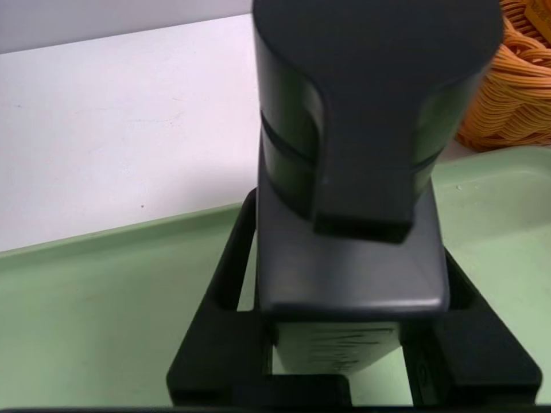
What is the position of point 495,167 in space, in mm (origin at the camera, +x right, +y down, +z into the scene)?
(118, -21, 191)

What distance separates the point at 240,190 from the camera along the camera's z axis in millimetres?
199

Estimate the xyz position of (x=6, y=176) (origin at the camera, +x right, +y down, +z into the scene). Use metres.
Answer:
(-0.151, -0.017, 0.214)

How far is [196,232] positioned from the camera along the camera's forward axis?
18.6cm

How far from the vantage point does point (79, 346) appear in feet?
0.54

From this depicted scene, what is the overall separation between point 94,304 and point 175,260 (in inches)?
1.58

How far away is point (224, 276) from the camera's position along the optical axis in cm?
9.2

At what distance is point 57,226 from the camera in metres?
0.20

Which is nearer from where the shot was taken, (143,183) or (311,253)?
(311,253)

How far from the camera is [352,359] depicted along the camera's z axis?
0.10 metres

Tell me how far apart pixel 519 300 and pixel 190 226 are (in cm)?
15.6

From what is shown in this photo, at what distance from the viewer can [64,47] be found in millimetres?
267

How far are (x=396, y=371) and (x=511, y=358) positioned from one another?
8.8 cm

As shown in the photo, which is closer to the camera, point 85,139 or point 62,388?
point 62,388

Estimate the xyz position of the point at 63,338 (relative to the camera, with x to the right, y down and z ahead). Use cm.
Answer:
(-9.2, 5.8, 16.6)

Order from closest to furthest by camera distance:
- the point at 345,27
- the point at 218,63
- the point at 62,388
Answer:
1. the point at 345,27
2. the point at 62,388
3. the point at 218,63

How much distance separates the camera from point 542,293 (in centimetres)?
15.8

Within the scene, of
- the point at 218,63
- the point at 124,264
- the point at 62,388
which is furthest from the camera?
the point at 218,63

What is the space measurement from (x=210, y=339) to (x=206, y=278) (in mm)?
100

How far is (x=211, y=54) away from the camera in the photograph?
256 mm

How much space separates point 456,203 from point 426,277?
137 mm

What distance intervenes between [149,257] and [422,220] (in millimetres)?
145

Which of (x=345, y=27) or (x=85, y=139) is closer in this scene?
(x=345, y=27)
